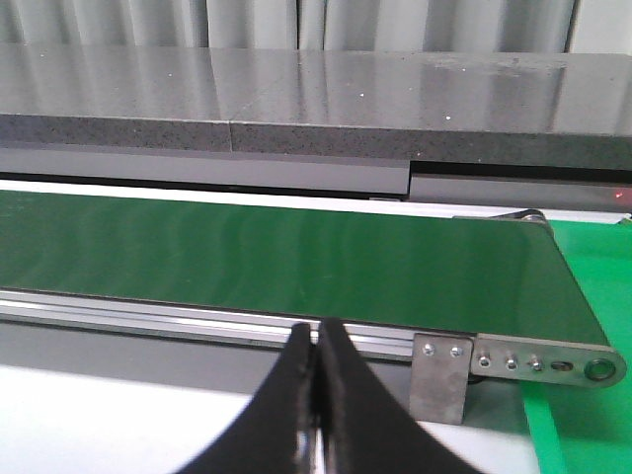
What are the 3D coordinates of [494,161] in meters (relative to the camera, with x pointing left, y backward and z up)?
(-0.208, -0.560, 0.074)

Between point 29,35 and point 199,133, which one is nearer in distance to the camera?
point 199,133

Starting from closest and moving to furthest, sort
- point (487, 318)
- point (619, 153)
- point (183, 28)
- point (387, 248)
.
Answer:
1. point (487, 318)
2. point (387, 248)
3. point (619, 153)
4. point (183, 28)

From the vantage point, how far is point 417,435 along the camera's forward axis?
0.069 m

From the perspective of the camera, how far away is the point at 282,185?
634mm

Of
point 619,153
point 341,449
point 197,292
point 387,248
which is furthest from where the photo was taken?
point 619,153

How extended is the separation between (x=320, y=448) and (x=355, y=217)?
0.320 meters

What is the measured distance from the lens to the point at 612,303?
1.387 feet

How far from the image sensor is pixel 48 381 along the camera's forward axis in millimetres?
351

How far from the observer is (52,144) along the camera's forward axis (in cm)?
65.2

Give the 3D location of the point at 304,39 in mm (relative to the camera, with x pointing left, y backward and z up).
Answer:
(19, -1111, 422)

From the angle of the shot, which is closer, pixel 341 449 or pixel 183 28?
pixel 341 449

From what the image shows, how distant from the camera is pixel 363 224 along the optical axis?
1.333ft

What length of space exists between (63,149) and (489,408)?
1.963 feet

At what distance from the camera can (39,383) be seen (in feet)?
1.147

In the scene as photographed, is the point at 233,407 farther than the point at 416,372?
Yes

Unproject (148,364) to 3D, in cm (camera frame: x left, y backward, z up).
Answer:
(12.2, -36.4, -10.4)

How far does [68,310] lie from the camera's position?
0.329 m

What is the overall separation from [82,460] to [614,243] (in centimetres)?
48.3

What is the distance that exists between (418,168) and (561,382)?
0.358 m

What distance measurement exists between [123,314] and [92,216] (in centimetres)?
13.9

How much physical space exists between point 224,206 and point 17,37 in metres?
1.095

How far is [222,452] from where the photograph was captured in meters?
0.066
